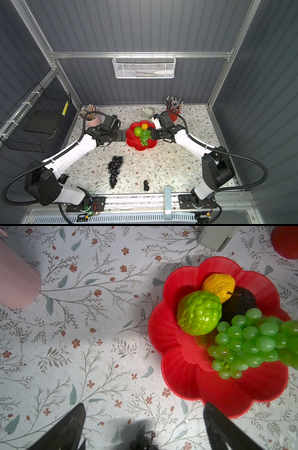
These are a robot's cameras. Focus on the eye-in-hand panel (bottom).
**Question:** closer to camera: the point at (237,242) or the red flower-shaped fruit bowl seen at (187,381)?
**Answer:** The red flower-shaped fruit bowl seen at (187,381).

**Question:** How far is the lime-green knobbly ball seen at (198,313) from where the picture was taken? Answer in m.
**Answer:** About 0.198 m.

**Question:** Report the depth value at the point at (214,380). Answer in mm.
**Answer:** About 245 mm.

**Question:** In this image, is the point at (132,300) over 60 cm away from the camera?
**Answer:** No.

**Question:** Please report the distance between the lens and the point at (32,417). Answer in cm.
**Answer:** About 21.6 cm.

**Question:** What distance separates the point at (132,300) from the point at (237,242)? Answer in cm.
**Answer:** About 28.2 cm.

